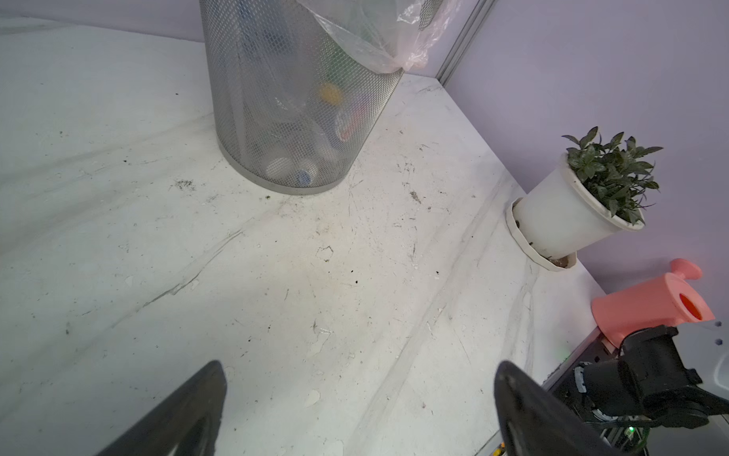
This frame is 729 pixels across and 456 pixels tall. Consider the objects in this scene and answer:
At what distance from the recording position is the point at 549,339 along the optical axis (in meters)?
0.434

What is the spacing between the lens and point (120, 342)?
234 millimetres

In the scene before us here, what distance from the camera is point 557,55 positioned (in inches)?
24.19

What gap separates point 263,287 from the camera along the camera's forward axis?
1.001 feet

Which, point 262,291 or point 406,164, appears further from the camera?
point 406,164

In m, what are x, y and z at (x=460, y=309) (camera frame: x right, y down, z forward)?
(0.142, 0.112, 0.397)

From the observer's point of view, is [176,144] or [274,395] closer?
[274,395]

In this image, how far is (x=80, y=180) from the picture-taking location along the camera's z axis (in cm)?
28.9

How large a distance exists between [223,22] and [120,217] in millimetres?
217

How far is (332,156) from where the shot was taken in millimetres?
352

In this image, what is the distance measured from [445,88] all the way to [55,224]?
938 mm

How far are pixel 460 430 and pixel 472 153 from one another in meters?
0.547

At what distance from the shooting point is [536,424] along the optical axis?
75 mm

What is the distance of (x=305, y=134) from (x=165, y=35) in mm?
410

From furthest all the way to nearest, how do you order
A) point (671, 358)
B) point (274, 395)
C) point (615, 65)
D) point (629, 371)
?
point (615, 65) > point (629, 371) > point (671, 358) > point (274, 395)

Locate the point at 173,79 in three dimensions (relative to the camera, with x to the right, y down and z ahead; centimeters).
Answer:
(-29.8, -21.7, 41.3)

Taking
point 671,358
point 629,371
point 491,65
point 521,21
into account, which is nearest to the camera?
point 671,358

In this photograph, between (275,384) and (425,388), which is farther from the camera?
(425,388)

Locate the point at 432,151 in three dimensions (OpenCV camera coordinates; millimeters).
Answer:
(152, -160, 595)

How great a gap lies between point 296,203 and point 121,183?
7.79 inches

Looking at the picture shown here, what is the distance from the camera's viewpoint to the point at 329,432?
25.9 cm

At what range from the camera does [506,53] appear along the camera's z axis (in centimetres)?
70.3

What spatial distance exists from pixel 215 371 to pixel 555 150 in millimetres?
800
